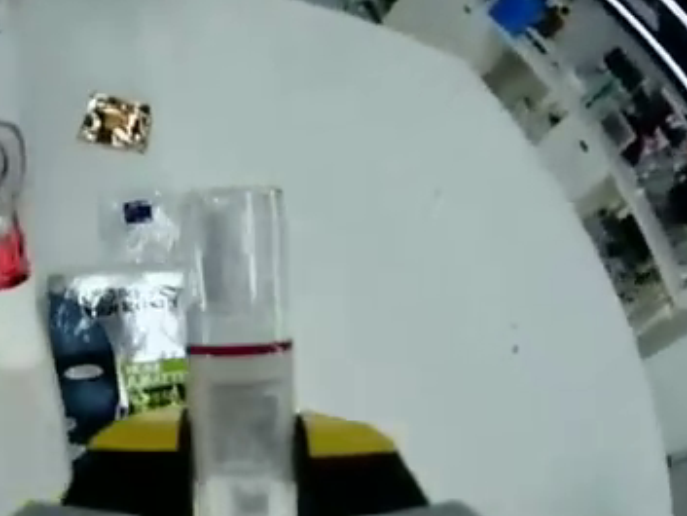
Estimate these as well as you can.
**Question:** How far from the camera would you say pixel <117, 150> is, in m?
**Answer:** 0.294 m

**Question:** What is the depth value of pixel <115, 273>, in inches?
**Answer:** 9.7 in

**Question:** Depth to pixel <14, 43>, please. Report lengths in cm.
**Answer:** 28.0 cm

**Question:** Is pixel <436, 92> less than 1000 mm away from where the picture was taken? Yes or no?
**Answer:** yes

